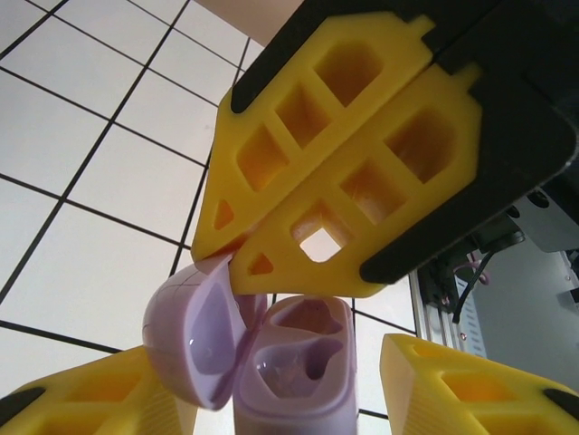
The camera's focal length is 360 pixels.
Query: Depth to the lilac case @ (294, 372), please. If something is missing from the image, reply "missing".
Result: about 6.6 cm
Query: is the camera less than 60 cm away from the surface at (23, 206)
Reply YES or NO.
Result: YES
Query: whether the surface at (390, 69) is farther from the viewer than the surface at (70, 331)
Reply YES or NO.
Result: NO
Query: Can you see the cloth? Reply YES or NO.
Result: NO
